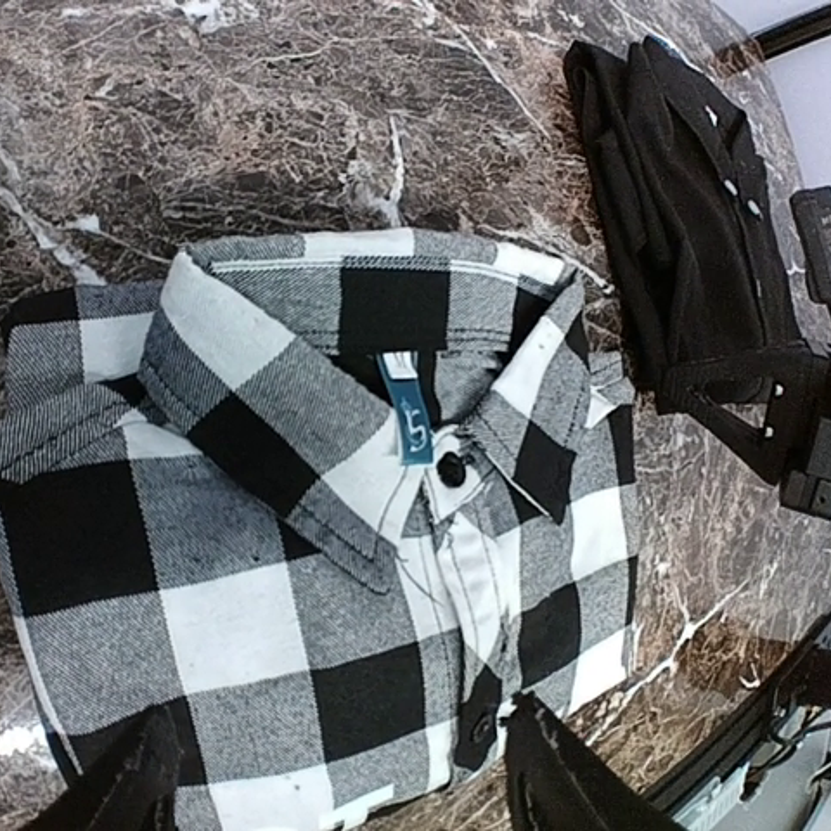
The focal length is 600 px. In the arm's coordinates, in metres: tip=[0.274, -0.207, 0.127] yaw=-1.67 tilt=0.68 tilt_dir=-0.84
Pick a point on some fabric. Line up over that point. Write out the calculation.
Fabric: at (224, 549)
Where the gripper would land: (217, 628)
Offset right in the image ≈ 0.003 m
Offset up in the image ≈ 0.022 m
Image right, in the arm's axes = (cos(yaw), sin(yaw)) = (cos(-1.67), sin(-1.67)) = (-0.099, -0.995)
Image up, in the arm's axes = (-sin(yaw), cos(yaw)) = (0.995, -0.099)
Move = offset right · image right + offset up · image up = 0.003 · (-0.099, -0.995) + 0.022 · (0.995, -0.099) = (0.022, -0.005) m
Target = tip + move = (0.274, -0.207) + (0.022, -0.005) = (0.296, -0.212) m
Length of the move = √(0.022² + (-0.005)²) = 0.023 m
Lined up to begin with (within 0.02 m)? 0.023 ≥ 0.02, so no
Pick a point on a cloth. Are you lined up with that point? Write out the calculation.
Cloth: at (677, 168)
Where the gripper would land: (217, 628)
Offset right in the image ≈ 0.262 m
Offset up in the image ≈ 0.207 m
Image right, in the arm's axes = (cos(yaw), sin(yaw)) = (cos(-1.67), sin(-1.67)) = (-0.099, -0.995)
Image up, in the arm's axes = (-sin(yaw), cos(yaw)) = (0.995, -0.099)
Move = offset right · image right + offset up · image up = 0.262 · (-0.099, -0.995) + 0.207 · (0.995, -0.099) = (0.180, -0.281) m
Target = tip + move = (0.274, -0.207) + (0.180, -0.281) = (0.454, -0.488) m
Length of the move = √(0.180² + (-0.281)²) = 0.334 m
Lined up (within 0.02 m)? 0.334 ≥ 0.02, so no
